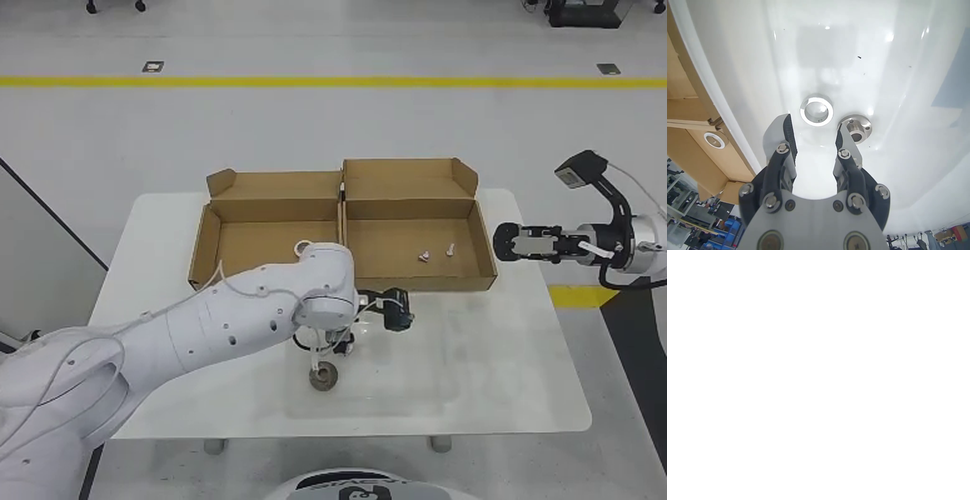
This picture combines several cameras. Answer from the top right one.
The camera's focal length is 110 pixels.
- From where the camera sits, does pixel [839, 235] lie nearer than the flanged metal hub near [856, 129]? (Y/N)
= Y
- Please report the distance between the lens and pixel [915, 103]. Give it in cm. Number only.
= 15.8
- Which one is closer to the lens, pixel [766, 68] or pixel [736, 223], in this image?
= pixel [766, 68]
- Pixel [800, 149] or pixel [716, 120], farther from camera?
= pixel [800, 149]
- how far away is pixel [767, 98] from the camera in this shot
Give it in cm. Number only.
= 18.0
